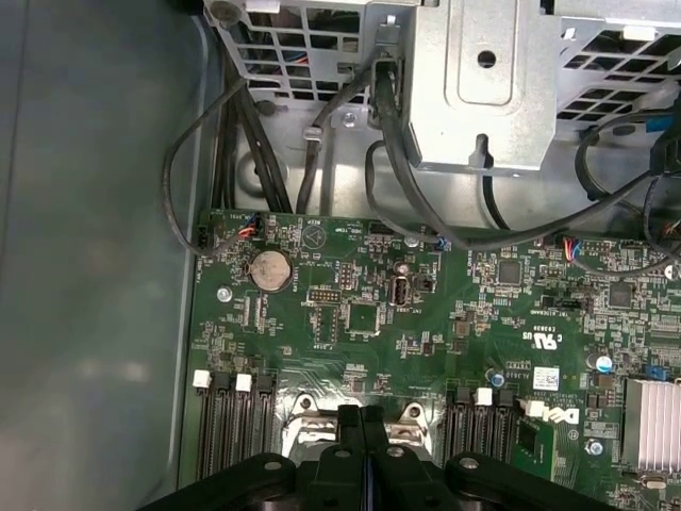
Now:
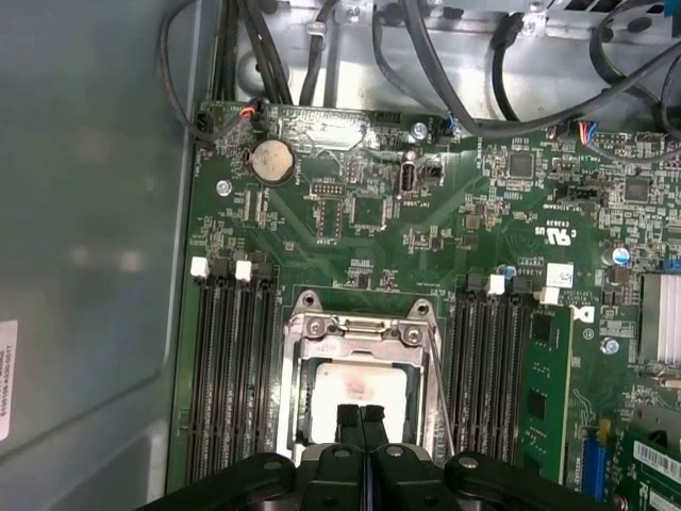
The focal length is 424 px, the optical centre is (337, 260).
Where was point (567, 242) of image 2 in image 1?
[553, 346]
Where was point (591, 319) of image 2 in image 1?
[575, 421]
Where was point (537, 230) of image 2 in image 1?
[525, 335]
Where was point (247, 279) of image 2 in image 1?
[247, 390]
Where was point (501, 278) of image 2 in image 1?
[489, 391]
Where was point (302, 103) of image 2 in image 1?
[299, 207]
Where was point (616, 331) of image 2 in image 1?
[600, 432]
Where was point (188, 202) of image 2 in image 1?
[190, 307]
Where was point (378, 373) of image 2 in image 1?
hidden
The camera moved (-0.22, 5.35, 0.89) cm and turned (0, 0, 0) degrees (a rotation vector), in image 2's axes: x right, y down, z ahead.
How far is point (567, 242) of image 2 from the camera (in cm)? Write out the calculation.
Same point in image 1: (553, 346)
Lens distortion: small
Without the rotation = (553, 346) rotated by (0, 0, 0) degrees = (553, 346)
Shift in y = 346 - 242 = 104 px
Pixels from centre = 346 - 260 = 86 px
Depth = (focal length * move down - pixels from centre * move ahead) / shift = (424 * 5.35 - 86 * 0.89) / 104 = (2268.4 - 76.54) / 104 = 2191.86 / 104 = 21.1 cm
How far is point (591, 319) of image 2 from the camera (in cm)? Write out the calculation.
Same point in image 1: (575, 421)
Lens distortion: small
Without the rotation = (575, 421) rotated by (0, 0, 0) degrees = (575, 421)
Shift in y = 421 - 319 = 102 px
Pixels from centre = 421 - 260 = 161 px
Depth = (focal length * move down - pixels from centre * move ahead) / shift = (424 * 5.35 - 161 * 0.89) / 102 = (2268.4 - 143.29) / 102 = 2125.11 / 102 = 20.8 cm
